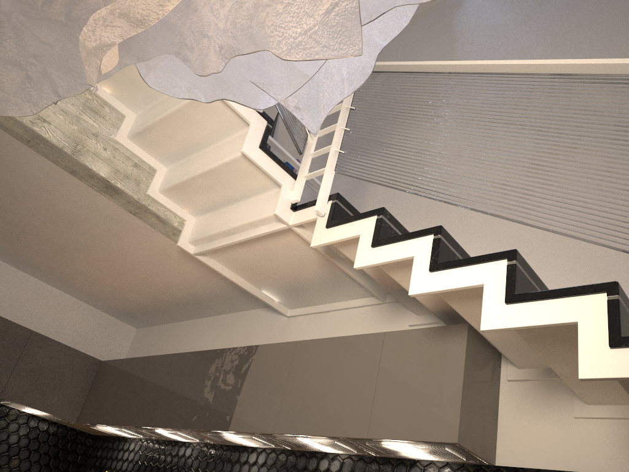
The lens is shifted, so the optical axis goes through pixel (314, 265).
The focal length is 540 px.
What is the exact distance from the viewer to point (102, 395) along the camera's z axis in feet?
13.9

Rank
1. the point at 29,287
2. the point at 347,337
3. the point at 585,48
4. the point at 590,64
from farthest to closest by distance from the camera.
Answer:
the point at 29,287 > the point at 585,48 > the point at 347,337 > the point at 590,64

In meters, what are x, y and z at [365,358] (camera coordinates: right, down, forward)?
(0.25, 0.46, 2.70)

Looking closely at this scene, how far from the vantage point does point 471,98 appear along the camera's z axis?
2237mm

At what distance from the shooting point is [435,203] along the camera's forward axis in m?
3.44

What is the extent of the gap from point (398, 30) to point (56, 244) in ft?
12.2

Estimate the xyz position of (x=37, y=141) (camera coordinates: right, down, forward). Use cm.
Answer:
(-141, -64, 277)

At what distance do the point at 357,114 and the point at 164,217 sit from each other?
50.3 inches

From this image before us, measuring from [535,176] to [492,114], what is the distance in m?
0.41

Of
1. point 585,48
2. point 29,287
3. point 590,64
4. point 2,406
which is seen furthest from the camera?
point 29,287

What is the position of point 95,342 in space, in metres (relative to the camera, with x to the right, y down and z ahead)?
(-1.97, 0.69, 4.88)

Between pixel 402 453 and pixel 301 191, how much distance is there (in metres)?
1.36

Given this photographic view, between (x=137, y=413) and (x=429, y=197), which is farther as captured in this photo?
(x=137, y=413)

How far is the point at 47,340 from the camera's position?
4.23m

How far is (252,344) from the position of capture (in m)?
3.93

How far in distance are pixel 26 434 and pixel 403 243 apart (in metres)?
3.71

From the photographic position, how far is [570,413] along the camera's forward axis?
7.54 ft

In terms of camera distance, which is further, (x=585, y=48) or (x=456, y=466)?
(x=585, y=48)

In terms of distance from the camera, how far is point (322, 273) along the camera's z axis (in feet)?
10.6

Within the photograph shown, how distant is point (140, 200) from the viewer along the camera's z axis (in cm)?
308

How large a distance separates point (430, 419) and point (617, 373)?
3.31ft

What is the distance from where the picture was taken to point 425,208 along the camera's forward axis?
11.4ft
